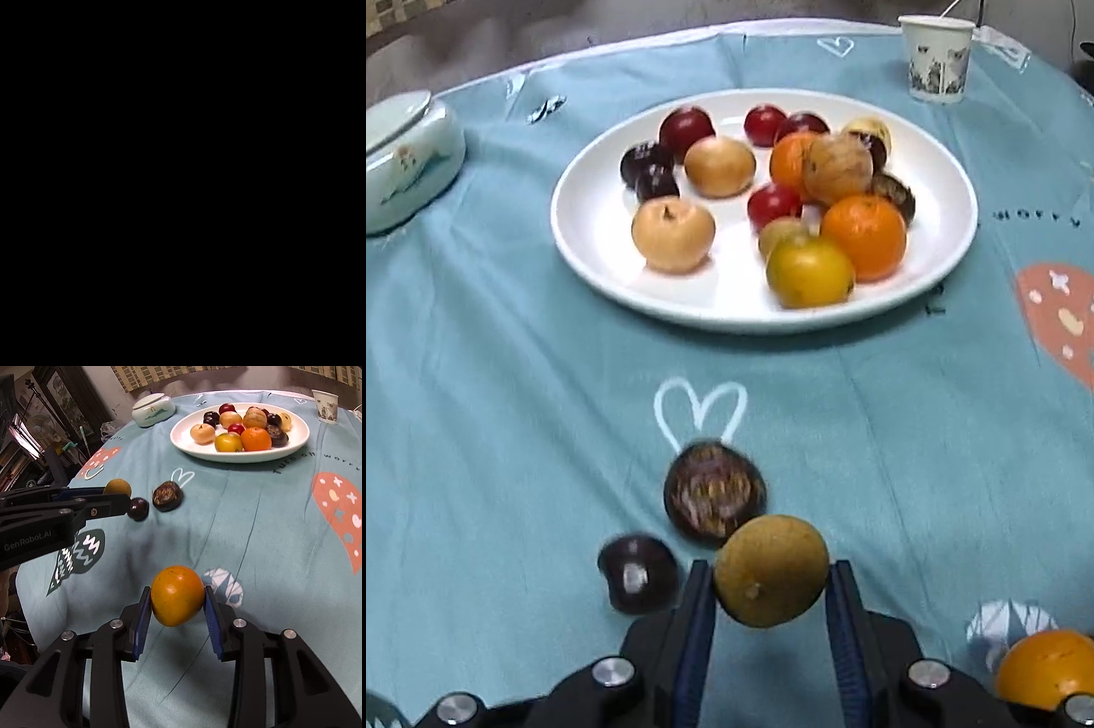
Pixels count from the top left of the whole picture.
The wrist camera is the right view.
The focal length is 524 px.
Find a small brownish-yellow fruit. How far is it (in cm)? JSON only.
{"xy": [770, 572], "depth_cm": 11.1}
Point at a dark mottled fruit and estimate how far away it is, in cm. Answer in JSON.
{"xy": [716, 493], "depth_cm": 19.9}
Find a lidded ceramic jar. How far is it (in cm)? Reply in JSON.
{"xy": [392, 162], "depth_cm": 27.6}
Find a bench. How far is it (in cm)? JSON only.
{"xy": [471, 413], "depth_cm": 23.4}
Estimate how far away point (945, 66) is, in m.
0.361
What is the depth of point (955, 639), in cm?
18.7
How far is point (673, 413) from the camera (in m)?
0.233
